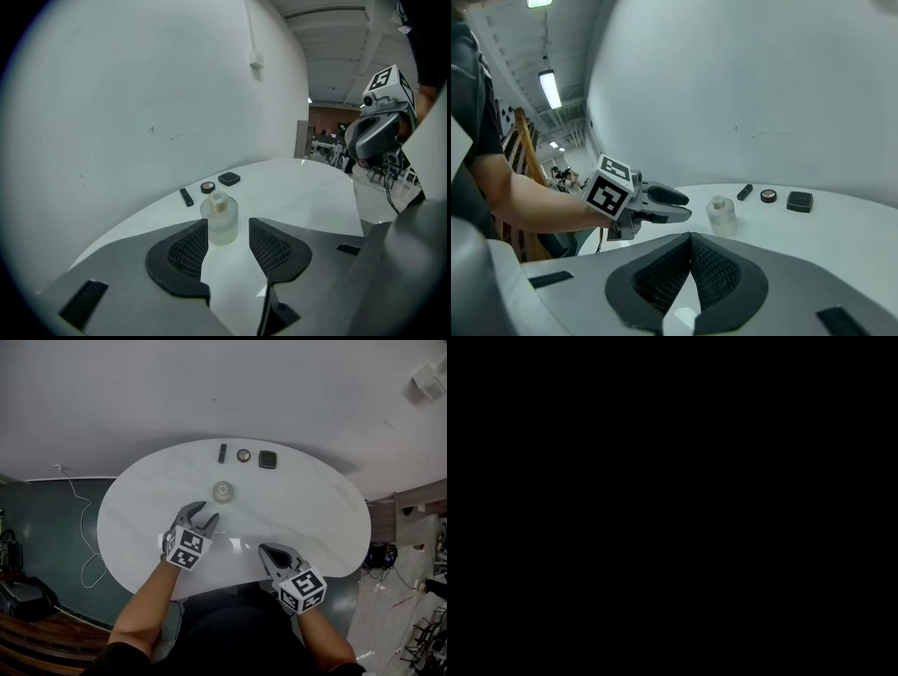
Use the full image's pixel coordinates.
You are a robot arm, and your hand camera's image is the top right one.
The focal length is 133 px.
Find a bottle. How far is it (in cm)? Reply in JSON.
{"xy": [720, 214], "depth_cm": 29.6}
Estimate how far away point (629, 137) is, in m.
1.137
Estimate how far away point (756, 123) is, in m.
0.394
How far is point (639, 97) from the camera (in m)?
0.765
